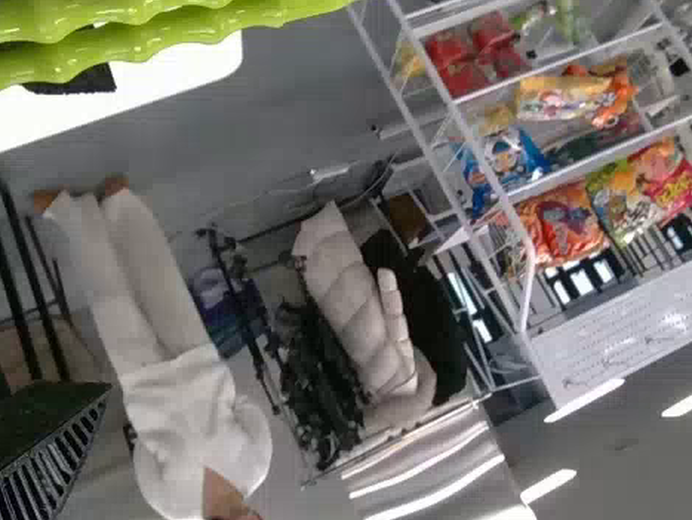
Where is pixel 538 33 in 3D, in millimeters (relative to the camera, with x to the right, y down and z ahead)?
(622, -735, 1879)

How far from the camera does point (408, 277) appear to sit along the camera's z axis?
136.47 inches

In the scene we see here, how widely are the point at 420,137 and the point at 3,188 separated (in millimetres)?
1482

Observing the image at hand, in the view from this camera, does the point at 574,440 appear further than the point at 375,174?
Yes

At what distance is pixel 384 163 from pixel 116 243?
1839 millimetres

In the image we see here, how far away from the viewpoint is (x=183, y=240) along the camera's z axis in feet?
10.748

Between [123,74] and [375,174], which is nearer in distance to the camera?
[123,74]

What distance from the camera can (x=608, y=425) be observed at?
6.302 metres

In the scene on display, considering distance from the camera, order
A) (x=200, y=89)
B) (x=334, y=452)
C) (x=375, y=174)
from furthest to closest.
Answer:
(x=375, y=174), (x=334, y=452), (x=200, y=89)

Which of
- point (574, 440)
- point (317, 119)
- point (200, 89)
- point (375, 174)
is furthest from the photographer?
point (574, 440)

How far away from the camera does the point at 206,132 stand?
2392 mm

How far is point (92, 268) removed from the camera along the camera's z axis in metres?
2.225

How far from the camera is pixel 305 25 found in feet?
6.750

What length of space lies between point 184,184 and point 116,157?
48.4cm

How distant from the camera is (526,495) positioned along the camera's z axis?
518.2cm

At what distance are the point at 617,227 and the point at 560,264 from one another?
0.189 m

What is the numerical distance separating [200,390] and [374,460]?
176.2cm

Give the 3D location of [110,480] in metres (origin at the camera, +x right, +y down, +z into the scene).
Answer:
(-1.839, 1.724, 4.500)

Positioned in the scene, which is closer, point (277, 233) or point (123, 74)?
point (123, 74)

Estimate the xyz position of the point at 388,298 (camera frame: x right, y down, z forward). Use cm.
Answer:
(23.6, 21.3, 327.8)

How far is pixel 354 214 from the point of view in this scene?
4027mm

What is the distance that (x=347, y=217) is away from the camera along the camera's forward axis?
4.016 m

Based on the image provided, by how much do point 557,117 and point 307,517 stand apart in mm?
2835
